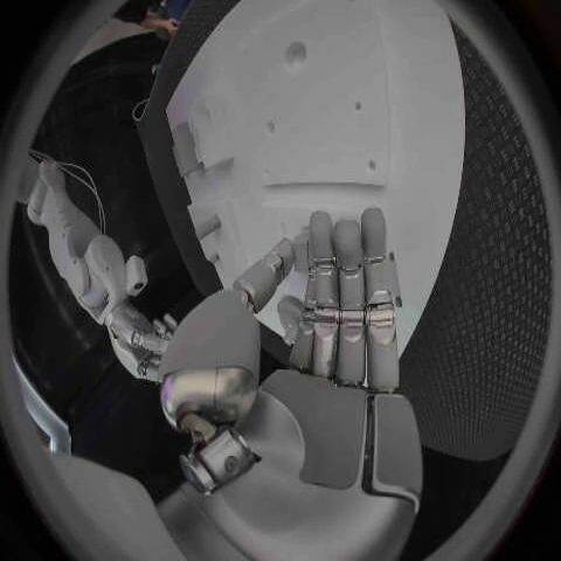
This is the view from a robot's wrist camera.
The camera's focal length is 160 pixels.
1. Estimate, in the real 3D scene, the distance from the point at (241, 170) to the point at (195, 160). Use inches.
3.2 in
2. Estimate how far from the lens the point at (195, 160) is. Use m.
0.174 m
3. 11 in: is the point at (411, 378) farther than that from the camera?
nope
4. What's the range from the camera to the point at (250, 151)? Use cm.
13.5 cm
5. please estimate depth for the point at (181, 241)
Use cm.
47.8 cm
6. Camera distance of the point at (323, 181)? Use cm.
10.6 cm
